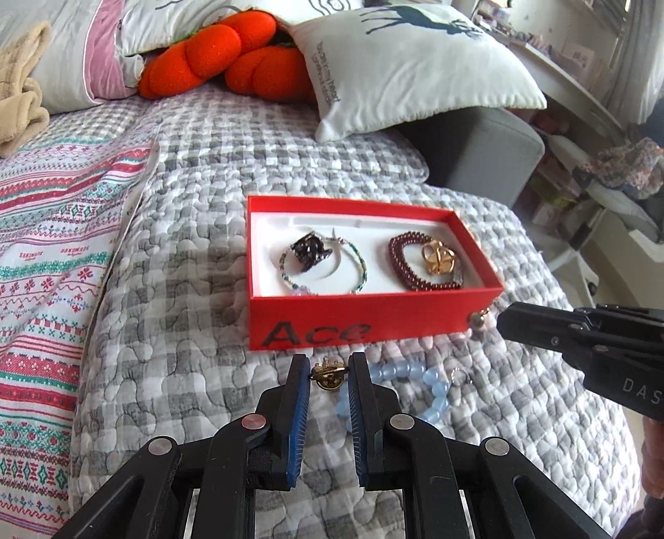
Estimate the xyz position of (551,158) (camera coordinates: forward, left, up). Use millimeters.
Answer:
(1108, -1047, 577)

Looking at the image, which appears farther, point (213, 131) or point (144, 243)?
point (213, 131)

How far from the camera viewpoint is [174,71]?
47.3 centimetres

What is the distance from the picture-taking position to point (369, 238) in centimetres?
23.8

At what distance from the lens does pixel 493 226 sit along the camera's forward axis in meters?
0.38

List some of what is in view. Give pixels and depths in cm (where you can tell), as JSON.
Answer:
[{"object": "orange cushion", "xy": [233, 54], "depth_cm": 50.4}, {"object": "gold earring", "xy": [328, 373], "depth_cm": 12.6}, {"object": "pearl earring", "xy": [477, 318], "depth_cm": 23.1}, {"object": "blue bead bracelet", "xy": [436, 389]}, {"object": "maroon bead bracelet", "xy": [405, 265]}, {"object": "striped blanket", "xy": [46, 249]}]

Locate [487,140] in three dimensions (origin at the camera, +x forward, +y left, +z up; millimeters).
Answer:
(400, -241, 217)

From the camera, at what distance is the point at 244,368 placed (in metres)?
0.18

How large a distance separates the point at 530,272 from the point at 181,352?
1.254ft

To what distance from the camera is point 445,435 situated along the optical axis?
0.18 m

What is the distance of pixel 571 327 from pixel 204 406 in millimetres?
212

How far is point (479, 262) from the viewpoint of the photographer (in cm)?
22.8

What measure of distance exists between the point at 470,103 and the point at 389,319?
39.6 centimetres

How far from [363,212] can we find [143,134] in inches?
15.30

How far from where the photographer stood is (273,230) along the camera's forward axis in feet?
0.72

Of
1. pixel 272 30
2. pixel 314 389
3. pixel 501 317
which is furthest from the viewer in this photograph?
pixel 272 30

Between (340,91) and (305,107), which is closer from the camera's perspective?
(340,91)

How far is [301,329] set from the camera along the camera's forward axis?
0.606ft
